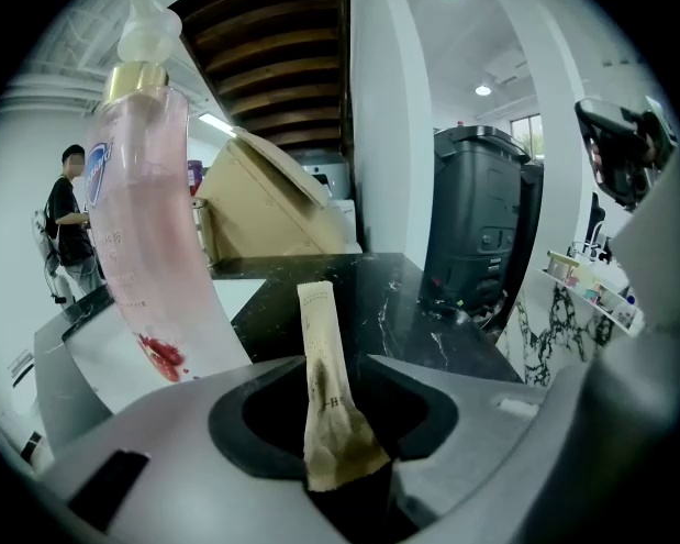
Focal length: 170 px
Prompt: Is pixel 244,165 farther from the camera than pixel 215,258, or is it the other way around?
Response: pixel 215,258

Prompt: Tell me how far into the scene pixel 330,156 sits, measured from the camera.
Response: 1220 mm

Prompt: depth check: pixel 477,364 vs pixel 374,289, which is farther
Response: pixel 374,289

Prompt: From where this photo was taken, how far away is pixel 421,141?
Response: 477 mm

Prompt: How long would a straight line from pixel 330,156 to pixel 215,258 be?
Response: 1275 mm

Prompt: Find the depth of pixel 471,246.
Response: 659 mm

Prompt: Quick check: how far is pixel 374,289 from pixel 471,246?
Response: 716 mm

